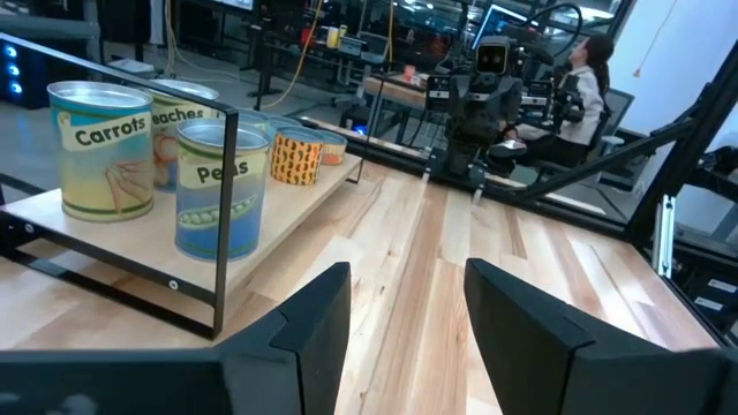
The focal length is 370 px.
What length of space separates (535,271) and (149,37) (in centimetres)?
555.6

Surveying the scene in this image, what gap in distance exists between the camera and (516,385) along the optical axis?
0.250 feet

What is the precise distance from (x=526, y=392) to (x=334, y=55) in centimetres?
447.0

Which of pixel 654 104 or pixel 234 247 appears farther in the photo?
pixel 654 104

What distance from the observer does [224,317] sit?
312 mm

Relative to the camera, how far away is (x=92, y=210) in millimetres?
304

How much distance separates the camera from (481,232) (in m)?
0.594

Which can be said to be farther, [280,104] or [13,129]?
[280,104]

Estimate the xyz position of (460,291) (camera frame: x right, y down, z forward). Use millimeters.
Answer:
(102, 92, 434)

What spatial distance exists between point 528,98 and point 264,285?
45.2 centimetres

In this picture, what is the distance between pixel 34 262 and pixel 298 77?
15.636ft

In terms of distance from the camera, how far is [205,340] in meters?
0.288

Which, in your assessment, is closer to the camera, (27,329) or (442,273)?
(27,329)

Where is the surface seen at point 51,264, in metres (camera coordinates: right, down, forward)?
(-0.274, 0.045, 0.315)

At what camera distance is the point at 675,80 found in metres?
3.781

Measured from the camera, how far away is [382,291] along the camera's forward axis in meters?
0.398

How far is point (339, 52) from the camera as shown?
4097 millimetres

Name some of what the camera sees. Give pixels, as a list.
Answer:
- person [582,69]
